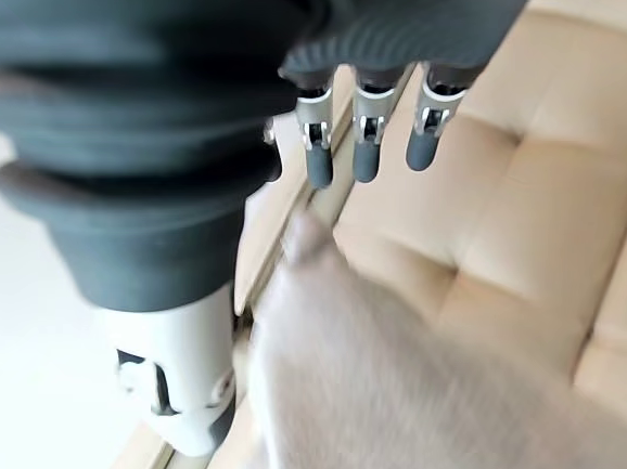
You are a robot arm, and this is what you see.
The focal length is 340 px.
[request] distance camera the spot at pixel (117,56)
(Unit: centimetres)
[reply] 4.4
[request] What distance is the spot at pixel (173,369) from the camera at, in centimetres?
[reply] 7.6
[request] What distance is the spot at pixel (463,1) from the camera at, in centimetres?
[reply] 6.6
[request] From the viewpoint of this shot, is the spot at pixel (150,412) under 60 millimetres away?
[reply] No.
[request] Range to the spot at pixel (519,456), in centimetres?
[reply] 11.1
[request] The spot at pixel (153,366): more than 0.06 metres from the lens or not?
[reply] Yes.
